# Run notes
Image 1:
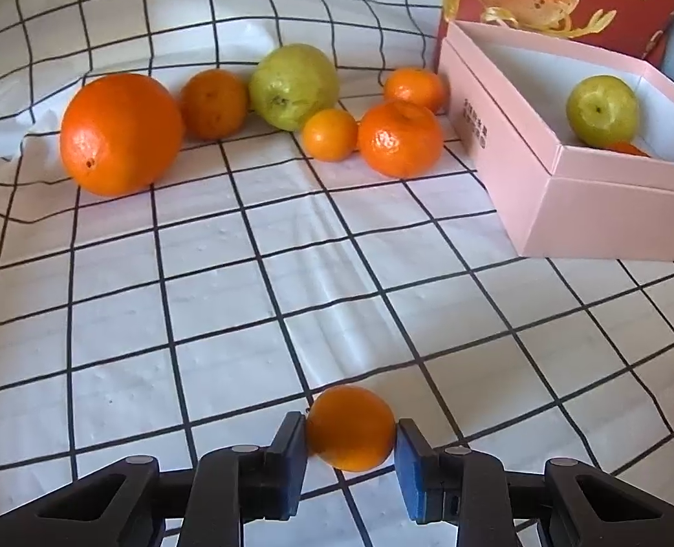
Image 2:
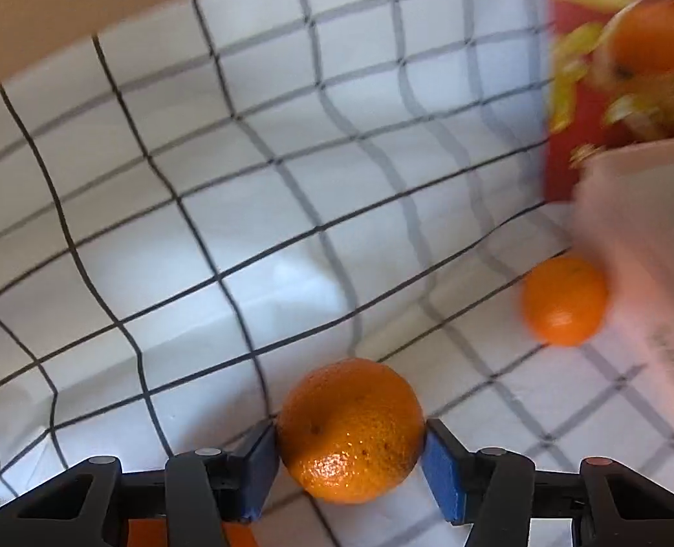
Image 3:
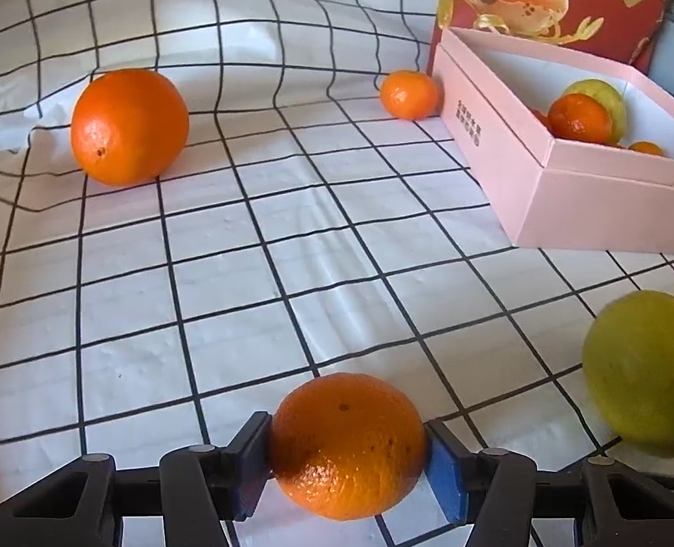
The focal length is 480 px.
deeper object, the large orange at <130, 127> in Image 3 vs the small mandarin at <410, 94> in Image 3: the small mandarin
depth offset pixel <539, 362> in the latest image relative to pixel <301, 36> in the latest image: -156mm
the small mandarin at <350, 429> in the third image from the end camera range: 137mm
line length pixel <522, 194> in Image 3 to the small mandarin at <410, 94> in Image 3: 142mm
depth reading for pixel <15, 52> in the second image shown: 163mm
